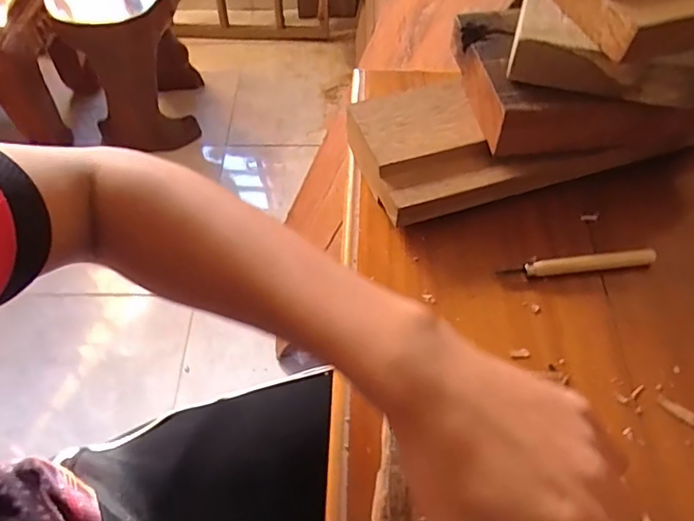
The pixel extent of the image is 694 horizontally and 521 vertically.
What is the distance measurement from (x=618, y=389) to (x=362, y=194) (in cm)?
26.1

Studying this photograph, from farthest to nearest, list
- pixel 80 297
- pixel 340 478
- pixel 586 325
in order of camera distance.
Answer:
pixel 80 297 → pixel 586 325 → pixel 340 478

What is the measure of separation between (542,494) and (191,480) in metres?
0.302

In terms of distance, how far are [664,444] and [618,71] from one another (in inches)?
10.39

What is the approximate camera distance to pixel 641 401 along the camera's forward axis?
375mm

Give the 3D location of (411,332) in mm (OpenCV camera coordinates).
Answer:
(31, 35, 263)

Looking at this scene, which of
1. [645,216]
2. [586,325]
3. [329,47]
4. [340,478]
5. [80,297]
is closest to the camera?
[340,478]

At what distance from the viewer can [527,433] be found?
9.41 inches

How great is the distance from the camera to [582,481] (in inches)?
8.99

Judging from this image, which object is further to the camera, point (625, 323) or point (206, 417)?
point (206, 417)

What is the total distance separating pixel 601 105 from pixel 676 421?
9.26 inches

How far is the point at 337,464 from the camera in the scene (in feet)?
1.178

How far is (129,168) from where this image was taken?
0.335 m

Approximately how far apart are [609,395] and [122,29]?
1424mm

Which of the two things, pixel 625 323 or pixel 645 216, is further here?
pixel 645 216

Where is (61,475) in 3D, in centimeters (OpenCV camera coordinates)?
(-22.1, 16.7, 41.9)

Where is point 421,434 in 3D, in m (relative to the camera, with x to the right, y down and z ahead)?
(0.034, 0.078, 0.244)

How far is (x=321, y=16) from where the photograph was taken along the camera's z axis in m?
1.780

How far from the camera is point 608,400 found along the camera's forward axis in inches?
14.73

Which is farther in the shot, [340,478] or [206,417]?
[206,417]

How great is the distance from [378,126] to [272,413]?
0.275 meters

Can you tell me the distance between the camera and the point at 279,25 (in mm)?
1817

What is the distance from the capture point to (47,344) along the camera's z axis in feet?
3.945
